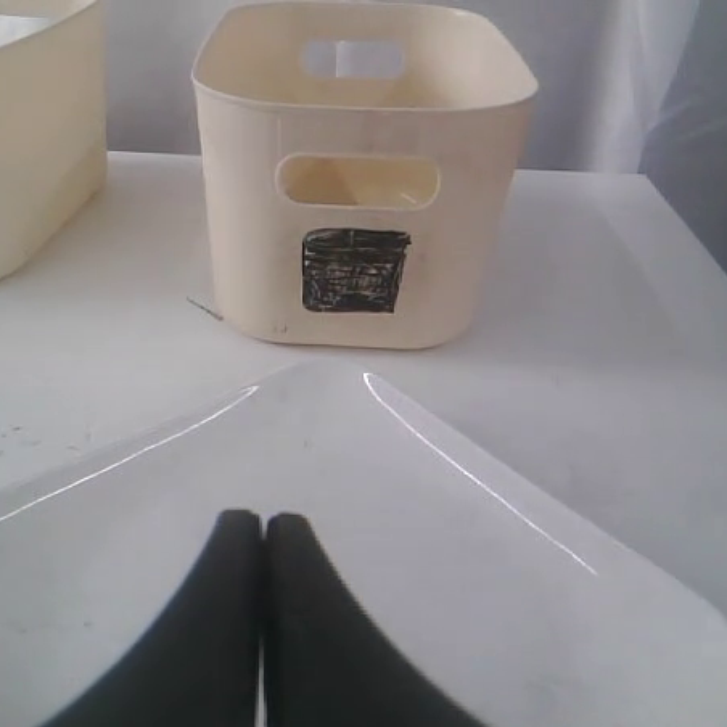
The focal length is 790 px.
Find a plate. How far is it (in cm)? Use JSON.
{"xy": [73, 549], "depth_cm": 33.9}
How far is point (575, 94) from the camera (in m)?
0.733
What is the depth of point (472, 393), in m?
0.429
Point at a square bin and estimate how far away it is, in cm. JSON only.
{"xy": [250, 242], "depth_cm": 41.6}
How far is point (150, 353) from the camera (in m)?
0.464
